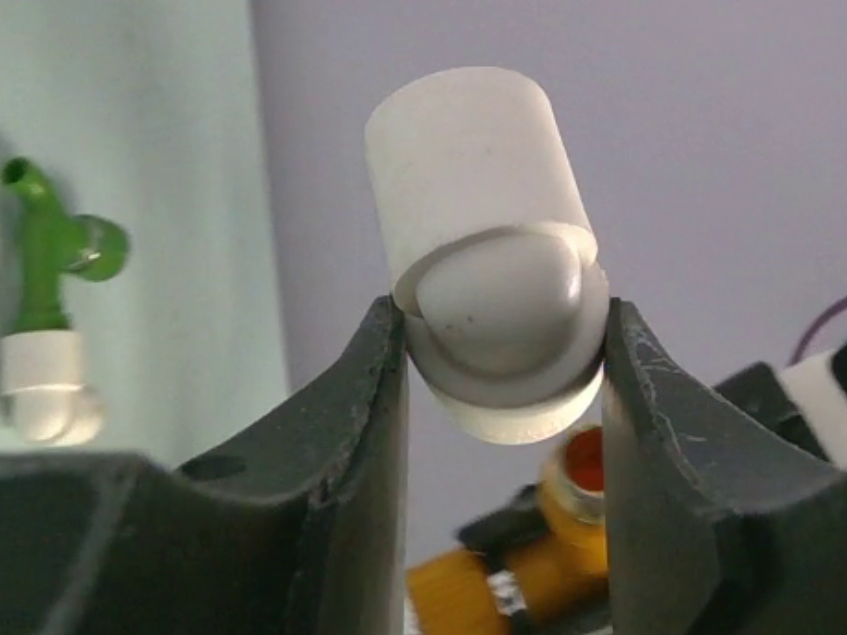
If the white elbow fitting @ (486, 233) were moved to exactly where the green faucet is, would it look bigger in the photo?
no
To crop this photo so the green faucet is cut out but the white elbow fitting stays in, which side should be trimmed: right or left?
left
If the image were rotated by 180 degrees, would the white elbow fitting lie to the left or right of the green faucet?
left
